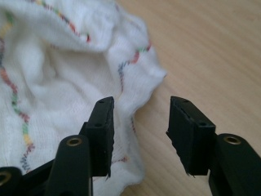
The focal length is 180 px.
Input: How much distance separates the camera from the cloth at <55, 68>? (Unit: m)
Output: around 0.166 m
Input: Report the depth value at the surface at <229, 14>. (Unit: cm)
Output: around 22.9 cm
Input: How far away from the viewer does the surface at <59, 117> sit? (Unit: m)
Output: around 0.146 m
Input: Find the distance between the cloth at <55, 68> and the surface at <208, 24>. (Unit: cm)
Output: around 18.5 cm
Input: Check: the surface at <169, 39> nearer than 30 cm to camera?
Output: yes
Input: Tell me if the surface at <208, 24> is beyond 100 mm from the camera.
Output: yes
